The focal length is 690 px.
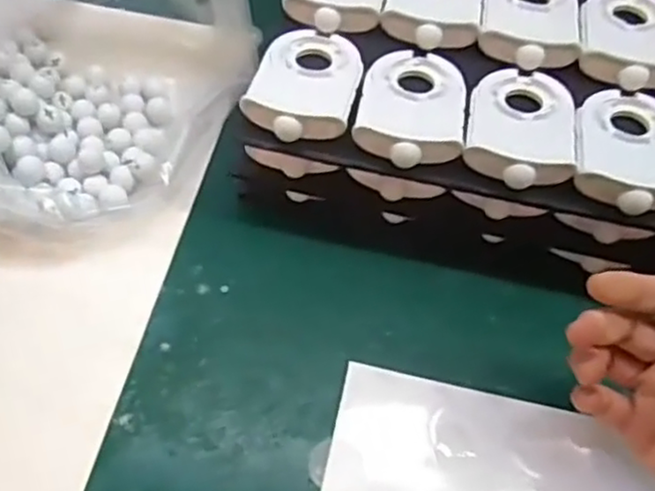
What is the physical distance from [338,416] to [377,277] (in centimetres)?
9.5

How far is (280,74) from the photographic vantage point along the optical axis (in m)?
0.411

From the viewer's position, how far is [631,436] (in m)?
0.347

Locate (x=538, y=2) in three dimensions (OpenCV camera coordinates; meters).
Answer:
(0.131, -0.148, 0.470)

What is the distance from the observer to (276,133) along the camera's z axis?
1.270 feet

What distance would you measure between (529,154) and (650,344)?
4.55 inches

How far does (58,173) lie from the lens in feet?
1.431

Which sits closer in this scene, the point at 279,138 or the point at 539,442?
the point at 539,442

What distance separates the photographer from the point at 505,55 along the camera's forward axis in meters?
0.437

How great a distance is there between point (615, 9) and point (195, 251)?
305 millimetres

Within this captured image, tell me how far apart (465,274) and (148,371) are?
19.6 cm

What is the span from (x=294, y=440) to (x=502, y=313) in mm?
145

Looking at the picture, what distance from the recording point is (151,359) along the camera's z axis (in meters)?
0.379

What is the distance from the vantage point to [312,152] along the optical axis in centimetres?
39.6

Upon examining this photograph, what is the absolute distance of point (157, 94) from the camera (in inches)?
19.09

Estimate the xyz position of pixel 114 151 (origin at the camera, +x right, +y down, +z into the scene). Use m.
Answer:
(-0.137, -0.057, 0.448)

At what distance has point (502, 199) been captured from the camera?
0.387 meters

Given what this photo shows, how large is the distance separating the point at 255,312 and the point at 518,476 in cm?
17.1

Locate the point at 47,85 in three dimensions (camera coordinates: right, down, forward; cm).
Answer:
(-18.4, -10.1, 46.4)
